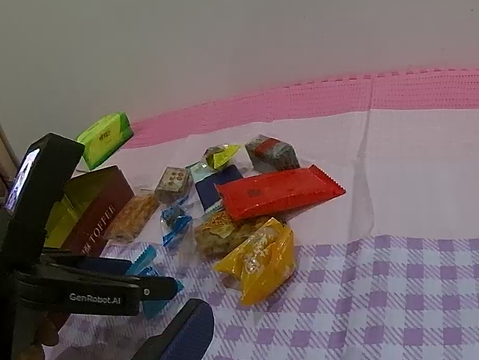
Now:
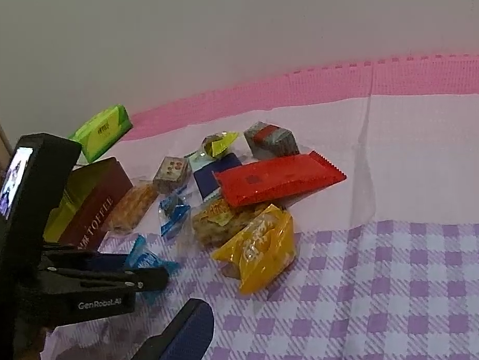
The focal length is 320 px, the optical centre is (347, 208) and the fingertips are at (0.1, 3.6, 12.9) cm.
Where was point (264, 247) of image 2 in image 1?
[265, 260]
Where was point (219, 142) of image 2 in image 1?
[220, 154]
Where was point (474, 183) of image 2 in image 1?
[470, 199]
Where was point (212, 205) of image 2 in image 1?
[213, 216]
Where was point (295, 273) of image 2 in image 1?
[294, 285]
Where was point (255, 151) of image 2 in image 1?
[255, 163]
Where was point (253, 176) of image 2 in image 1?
[254, 189]
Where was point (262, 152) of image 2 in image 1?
[263, 165]
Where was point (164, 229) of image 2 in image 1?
[166, 239]
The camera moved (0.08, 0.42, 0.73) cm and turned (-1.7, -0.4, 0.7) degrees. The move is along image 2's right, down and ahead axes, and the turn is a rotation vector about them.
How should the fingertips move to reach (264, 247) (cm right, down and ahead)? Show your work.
Match in image 1: (265, 260)
Lens distortion: small
Corrected for the turn = (265, 260) rotated by (1.7, 0.4, -0.7) degrees = (268, 251)
Disparity in x = 268 - 264 = 4 px, too small to triangulate
Estimated depth: about 20.8 cm
Right of the camera: about -5.6 cm
Down from the camera: about 2.6 cm
Offset = (right, down, depth) - fingertips = (-5.6, 2.6, 20.8) - (0.1, 3.6, 12.9) = (-5.7, -1.0, 7.9) cm
Between the fingers? no
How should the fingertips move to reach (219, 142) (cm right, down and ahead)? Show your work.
Match in image 1: (220, 154)
Lens distortion: too large to triangulate
Estimated depth: about 32.9 cm
Right of the camera: about -14.3 cm
Down from the camera: about -7.4 cm
Offset = (right, down, depth) - fingertips = (-14.3, -7.4, 32.9) - (0.1, 3.6, 12.9) = (-14.4, -11.0, 20.0) cm
Between the fingers? no
